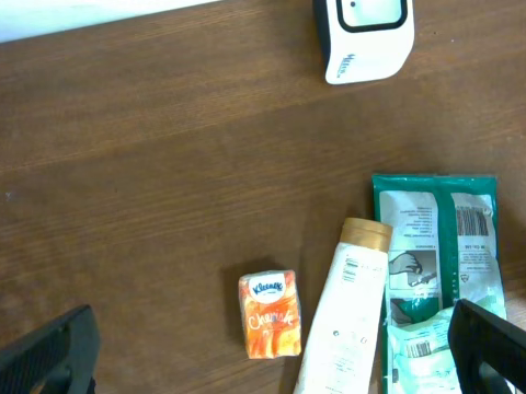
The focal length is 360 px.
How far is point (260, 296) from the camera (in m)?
0.336
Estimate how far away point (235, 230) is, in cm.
37.1
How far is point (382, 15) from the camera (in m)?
0.356
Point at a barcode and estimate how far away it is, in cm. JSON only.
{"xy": [468, 215], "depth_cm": 37.7}
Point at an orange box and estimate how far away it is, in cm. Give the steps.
Pixel: (269, 299)
Endpoints: (265, 271), (276, 357)
Size in the image = √((276 − 265)² + (357 − 271)²) = 87 px
True size ≈ 7.9 cm
Depth = focal length × true size ÷ size in the image = 360 × 7.9 ÷ 87 = 32.7 cm
